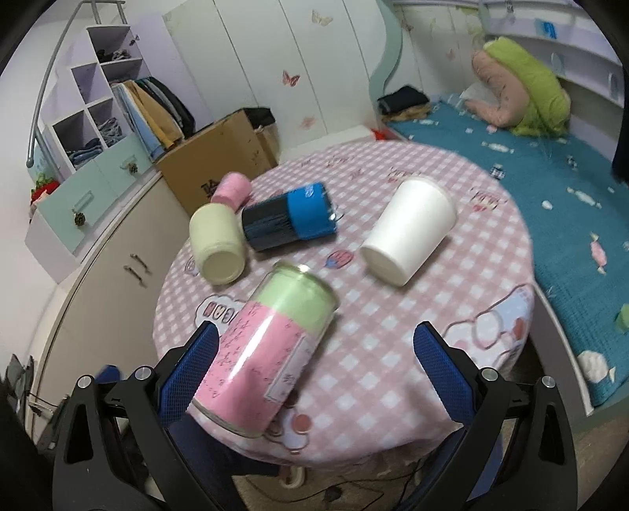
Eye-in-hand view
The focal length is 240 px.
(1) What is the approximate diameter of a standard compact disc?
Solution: A standard compact disc is approximately 12 centimetres in diameter.
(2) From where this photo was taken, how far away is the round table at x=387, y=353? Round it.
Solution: 18 cm
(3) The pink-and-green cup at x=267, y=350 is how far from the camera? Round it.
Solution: 15 cm
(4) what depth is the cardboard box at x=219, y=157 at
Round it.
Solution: 99 cm
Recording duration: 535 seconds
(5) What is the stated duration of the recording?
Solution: 535 seconds
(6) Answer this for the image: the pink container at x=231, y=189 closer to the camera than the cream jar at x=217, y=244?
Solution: Nope
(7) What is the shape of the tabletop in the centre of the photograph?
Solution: The tabletop is round.
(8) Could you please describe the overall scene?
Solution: The photograph shows a bedroom in which a table with a pink checked cover holds several cylindrical objects. A bed with a blue patterned cover stands on the right, and a shelving unit with folded clothing is on the left. Two dark gripper jaws with blue pads extend into the foreground.
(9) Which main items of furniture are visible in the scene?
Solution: A table, a bed and a storage unit.
